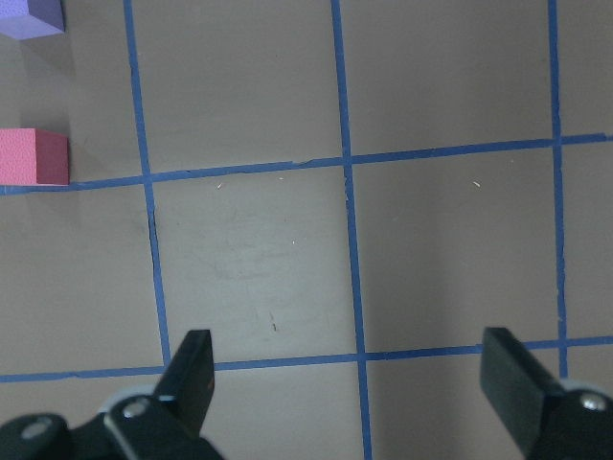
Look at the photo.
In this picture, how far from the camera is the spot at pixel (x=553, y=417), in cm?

9.9 cm.

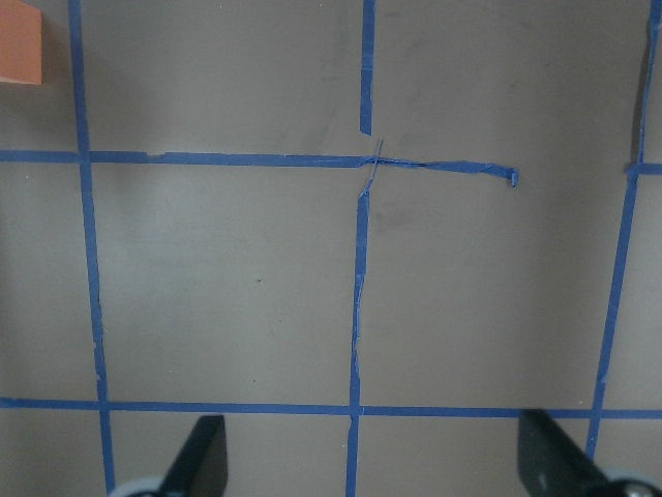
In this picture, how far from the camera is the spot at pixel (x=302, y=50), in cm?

39.9 cm.

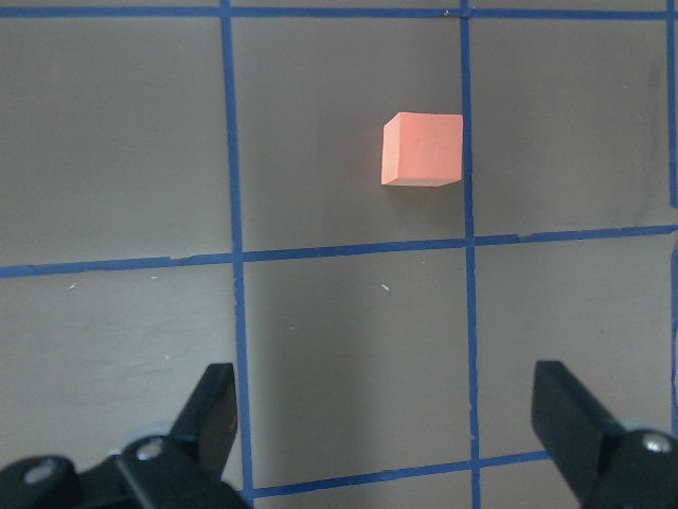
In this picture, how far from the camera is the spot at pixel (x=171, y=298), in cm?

48.0 cm.

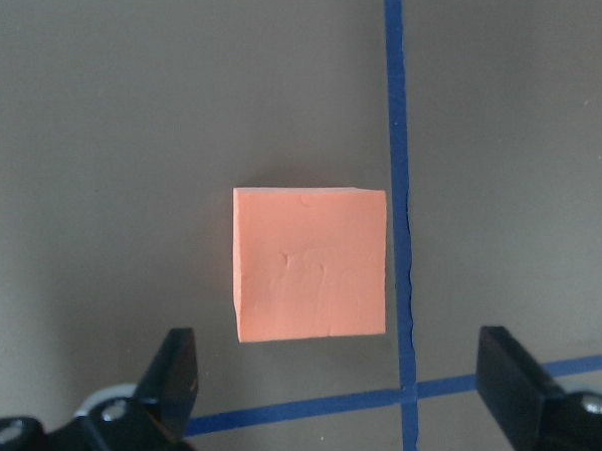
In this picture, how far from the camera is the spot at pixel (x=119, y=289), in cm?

24.0 cm.

